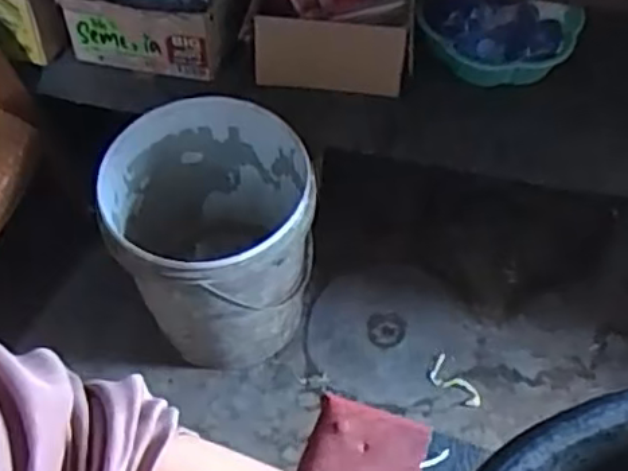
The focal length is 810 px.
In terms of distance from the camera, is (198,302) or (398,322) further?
(398,322)

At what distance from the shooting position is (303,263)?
4.075 feet

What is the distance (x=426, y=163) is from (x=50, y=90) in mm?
639

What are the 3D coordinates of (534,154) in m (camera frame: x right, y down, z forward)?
(0.346, -0.128, 1.276)

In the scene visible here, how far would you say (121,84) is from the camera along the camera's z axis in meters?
1.34

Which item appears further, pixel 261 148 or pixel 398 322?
pixel 398 322

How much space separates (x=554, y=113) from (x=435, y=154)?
0.19m

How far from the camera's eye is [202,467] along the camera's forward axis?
0.34m

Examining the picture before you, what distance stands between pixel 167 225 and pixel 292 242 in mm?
387

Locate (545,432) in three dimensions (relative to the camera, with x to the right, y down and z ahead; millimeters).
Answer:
(108, 92, 379)

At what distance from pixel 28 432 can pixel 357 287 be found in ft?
3.80

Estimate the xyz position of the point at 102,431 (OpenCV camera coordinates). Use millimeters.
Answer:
(-86, 79, 326)

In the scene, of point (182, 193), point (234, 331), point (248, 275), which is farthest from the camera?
point (182, 193)

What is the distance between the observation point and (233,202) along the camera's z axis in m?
1.38

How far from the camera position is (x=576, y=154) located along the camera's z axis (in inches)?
50.06

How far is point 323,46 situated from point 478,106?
264 millimetres

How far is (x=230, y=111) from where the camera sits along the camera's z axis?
4.026 ft

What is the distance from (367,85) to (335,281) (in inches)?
14.38

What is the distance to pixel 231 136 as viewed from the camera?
1.26 meters

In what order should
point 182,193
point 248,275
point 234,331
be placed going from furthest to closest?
point 182,193, point 234,331, point 248,275

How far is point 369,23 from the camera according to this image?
1.24 m

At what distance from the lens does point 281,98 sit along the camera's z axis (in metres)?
1.31

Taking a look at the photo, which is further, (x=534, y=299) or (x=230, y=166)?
(x=534, y=299)
